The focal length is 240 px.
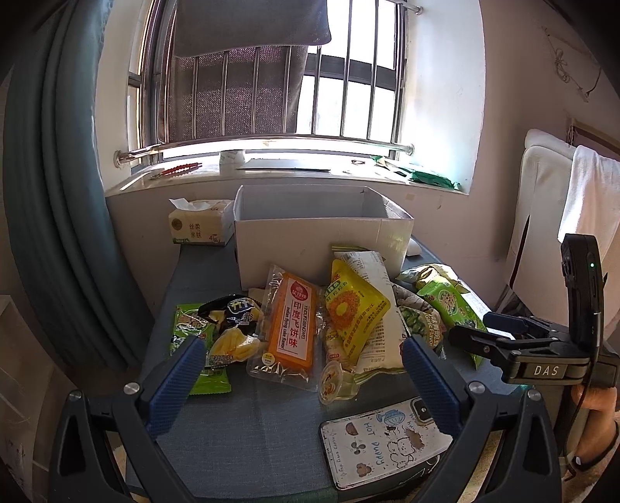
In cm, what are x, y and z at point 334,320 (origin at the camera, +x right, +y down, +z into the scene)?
(3.4, 6.1, 27.2)

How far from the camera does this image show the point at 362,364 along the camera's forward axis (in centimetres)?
22.5

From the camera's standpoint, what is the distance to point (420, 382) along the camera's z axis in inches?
3.37

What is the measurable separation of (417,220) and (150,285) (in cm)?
88.1

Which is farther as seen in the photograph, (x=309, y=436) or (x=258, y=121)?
(x=258, y=121)

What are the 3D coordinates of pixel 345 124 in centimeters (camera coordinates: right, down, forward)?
(17.4, -63.1, 89.4)

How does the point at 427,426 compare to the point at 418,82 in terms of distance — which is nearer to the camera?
the point at 427,426

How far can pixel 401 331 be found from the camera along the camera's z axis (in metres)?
0.233

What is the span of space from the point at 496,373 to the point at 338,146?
1.119 meters

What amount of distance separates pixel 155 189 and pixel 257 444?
597mm

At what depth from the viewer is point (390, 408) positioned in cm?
20.6

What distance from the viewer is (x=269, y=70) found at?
71.0 centimetres

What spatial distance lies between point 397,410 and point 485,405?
187mm

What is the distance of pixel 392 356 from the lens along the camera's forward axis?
0.715ft

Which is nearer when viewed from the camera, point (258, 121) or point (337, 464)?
point (337, 464)

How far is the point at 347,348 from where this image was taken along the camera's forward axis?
254 mm

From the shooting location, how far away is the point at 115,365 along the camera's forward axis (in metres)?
0.562
